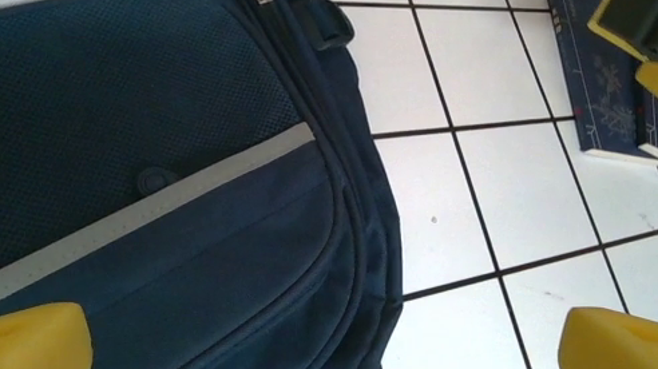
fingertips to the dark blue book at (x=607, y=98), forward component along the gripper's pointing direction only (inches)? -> ~13.1 inches
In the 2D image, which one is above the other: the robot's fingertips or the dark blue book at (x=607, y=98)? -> the dark blue book at (x=607, y=98)
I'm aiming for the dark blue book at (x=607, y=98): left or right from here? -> right
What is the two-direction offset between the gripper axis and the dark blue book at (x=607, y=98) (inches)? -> right: 9.2 inches and down: 3.5 inches
